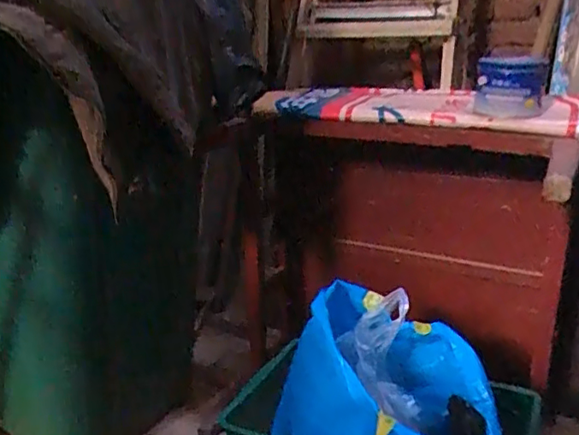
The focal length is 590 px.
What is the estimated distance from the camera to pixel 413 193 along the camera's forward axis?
1.297 metres

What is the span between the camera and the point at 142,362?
5.027 feet

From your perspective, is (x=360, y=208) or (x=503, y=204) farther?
(x=360, y=208)

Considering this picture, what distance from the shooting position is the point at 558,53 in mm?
1319

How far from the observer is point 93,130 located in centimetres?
83.8

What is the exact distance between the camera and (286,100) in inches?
46.71

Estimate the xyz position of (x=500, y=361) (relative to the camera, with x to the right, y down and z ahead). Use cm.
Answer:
(51.7, 35.3, 143.5)

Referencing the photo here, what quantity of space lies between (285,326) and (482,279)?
63.6 centimetres

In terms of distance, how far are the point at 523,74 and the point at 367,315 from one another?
0.473 m

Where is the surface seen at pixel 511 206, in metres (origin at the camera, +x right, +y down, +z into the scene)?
(0.452, -0.022, 1.195)

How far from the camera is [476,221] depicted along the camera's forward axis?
127.4cm

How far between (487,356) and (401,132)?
67.6cm

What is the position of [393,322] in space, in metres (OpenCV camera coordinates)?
(0.163, 0.164, 0.916)

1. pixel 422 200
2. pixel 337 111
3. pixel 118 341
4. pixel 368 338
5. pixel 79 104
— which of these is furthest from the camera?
pixel 118 341

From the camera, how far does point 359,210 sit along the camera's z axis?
1.391 meters

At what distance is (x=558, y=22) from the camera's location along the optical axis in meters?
1.314

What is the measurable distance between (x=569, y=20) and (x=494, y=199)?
1.476 ft

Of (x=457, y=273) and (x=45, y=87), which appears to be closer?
(x=45, y=87)

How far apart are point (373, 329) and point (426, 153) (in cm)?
40.2

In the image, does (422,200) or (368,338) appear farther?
(422,200)

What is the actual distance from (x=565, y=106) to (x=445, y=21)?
546 millimetres

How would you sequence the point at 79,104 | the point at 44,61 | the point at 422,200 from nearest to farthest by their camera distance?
the point at 44,61 < the point at 79,104 < the point at 422,200

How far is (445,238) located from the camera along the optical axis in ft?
4.500
